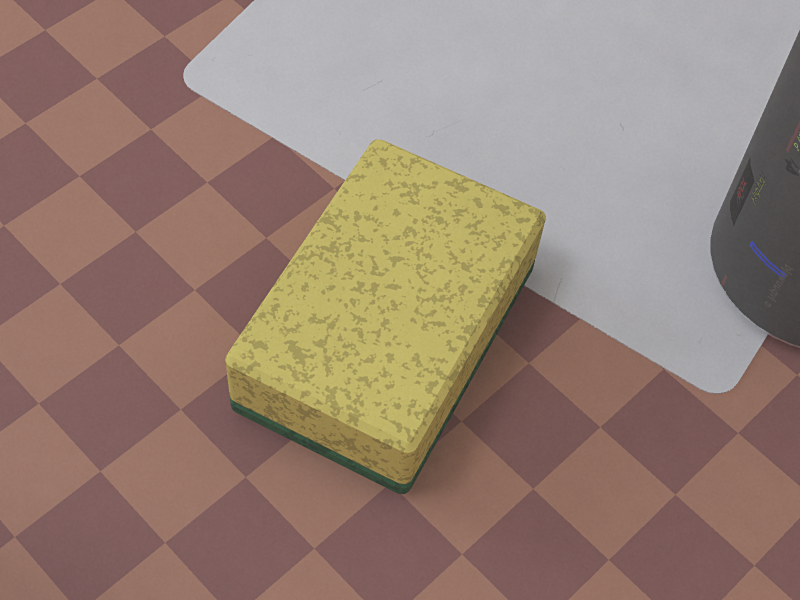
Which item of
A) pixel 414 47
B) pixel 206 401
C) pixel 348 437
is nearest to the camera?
pixel 348 437

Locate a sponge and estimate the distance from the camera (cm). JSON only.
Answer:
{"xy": [385, 314], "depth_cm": 37.1}

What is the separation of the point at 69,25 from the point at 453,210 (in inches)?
6.33

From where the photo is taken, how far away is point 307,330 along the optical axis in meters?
0.367

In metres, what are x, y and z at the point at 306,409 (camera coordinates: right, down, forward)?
(-0.025, 0.029, 0.360)

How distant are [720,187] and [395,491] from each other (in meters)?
0.153

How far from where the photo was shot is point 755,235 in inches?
15.12

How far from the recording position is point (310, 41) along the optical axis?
1.514ft

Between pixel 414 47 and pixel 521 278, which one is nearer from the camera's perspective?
pixel 521 278

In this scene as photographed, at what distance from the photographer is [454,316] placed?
37.2 cm

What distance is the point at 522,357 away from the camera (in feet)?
1.318

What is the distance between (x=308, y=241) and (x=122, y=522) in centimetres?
9.3

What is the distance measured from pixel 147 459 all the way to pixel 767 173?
0.620ft

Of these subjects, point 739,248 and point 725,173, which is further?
point 725,173

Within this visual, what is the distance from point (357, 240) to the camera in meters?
0.384

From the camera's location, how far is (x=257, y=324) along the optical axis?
1.205 ft

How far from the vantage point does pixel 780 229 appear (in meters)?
0.372

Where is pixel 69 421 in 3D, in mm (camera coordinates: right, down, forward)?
(-94, 34, 383)
